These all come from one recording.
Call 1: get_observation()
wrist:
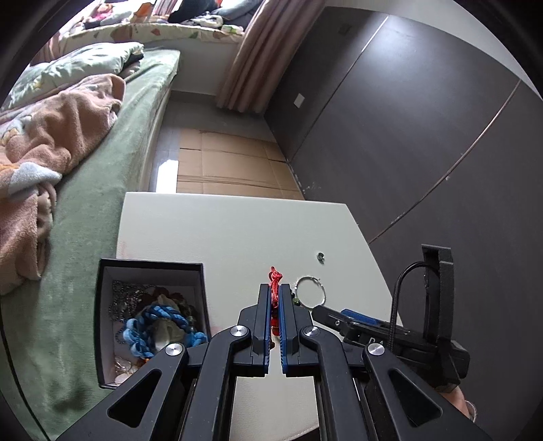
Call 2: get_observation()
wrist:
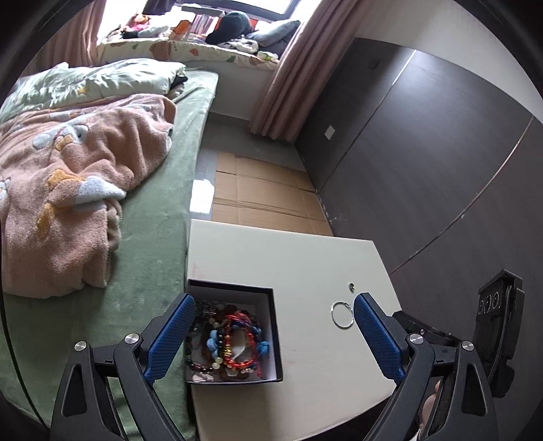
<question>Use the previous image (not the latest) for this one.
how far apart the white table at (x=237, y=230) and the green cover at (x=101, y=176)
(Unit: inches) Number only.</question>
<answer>9.7</answer>
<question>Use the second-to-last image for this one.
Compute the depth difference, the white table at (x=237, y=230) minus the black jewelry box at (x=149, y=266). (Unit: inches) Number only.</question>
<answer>5.2</answer>
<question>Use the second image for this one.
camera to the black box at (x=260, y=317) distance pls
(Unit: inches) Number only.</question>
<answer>10.0</answer>
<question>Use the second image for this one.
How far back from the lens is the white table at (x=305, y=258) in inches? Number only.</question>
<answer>15.2</answer>
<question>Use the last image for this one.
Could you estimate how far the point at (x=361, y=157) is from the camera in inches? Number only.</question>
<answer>40.1</answer>
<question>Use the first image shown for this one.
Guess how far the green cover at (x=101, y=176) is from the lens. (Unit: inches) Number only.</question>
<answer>9.4</answer>
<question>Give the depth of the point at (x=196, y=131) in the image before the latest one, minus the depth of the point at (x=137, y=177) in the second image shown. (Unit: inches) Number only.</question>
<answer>32.3</answer>
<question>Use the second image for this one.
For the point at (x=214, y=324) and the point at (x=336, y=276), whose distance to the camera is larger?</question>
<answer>point at (x=336, y=276)</answer>
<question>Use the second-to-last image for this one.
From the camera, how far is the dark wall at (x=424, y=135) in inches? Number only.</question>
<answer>20.9</answer>
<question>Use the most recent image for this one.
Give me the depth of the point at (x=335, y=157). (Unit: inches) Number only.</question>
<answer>48.3</answer>
